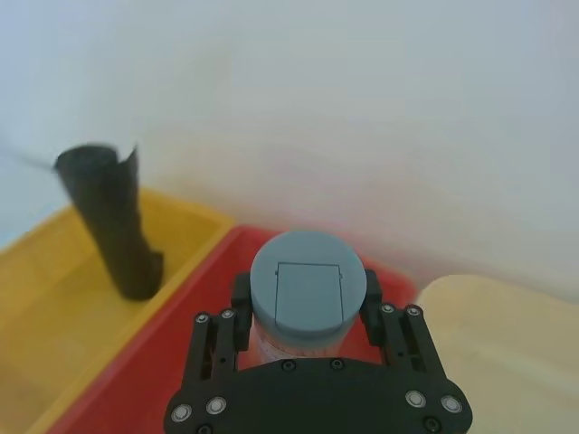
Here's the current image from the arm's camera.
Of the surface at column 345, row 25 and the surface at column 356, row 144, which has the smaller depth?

the surface at column 345, row 25

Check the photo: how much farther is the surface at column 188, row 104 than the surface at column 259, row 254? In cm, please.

18.7 centimetres

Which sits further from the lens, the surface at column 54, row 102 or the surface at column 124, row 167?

the surface at column 54, row 102

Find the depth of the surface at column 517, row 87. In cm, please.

21.8 centimetres

